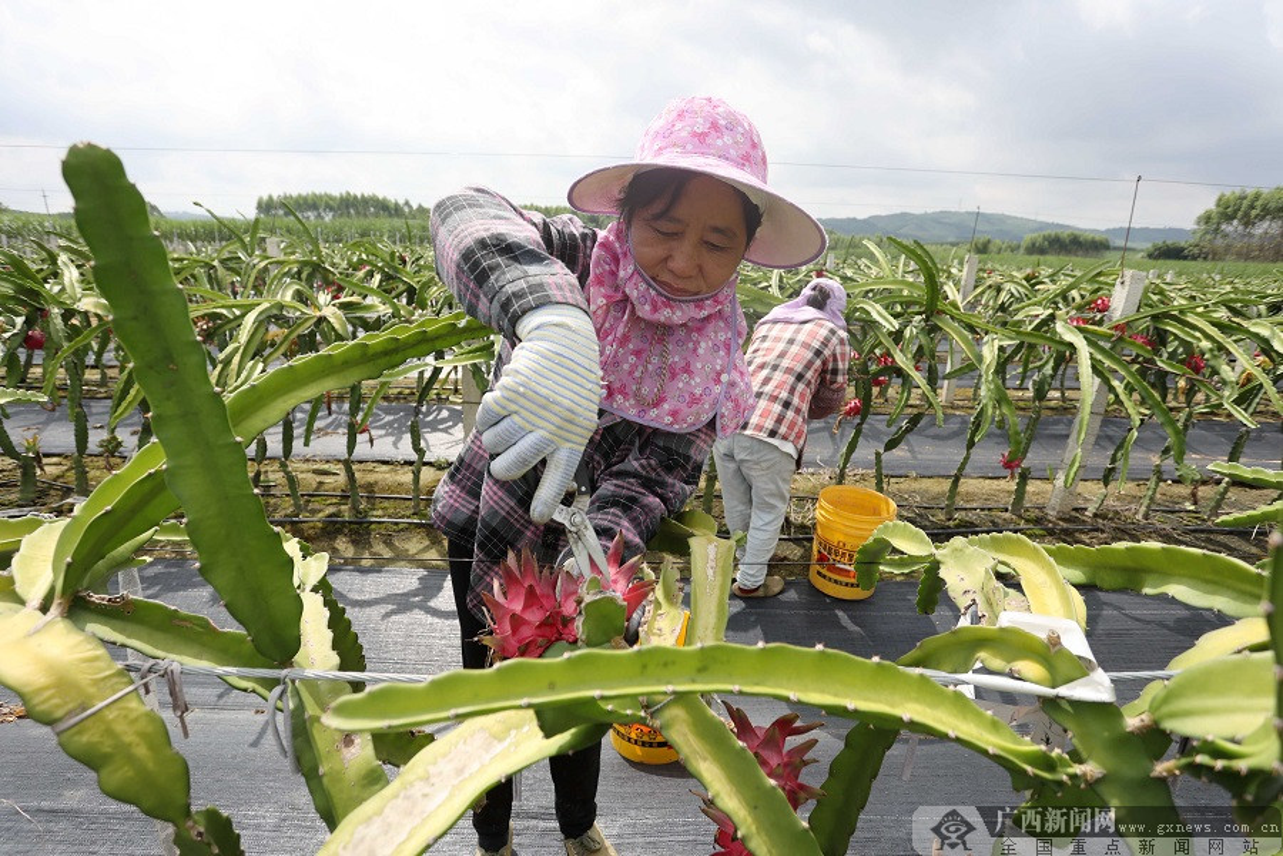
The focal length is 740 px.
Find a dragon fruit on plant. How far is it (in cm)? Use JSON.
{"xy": [553, 601], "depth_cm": 71.9}
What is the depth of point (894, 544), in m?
0.924
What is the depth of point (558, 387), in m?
0.750
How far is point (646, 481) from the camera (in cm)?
101.6
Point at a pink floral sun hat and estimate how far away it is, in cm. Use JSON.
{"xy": [722, 160], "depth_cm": 88.1}
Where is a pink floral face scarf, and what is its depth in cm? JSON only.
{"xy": [667, 347], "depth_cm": 102.0}
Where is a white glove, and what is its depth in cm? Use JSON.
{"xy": [545, 404], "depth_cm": 75.3}
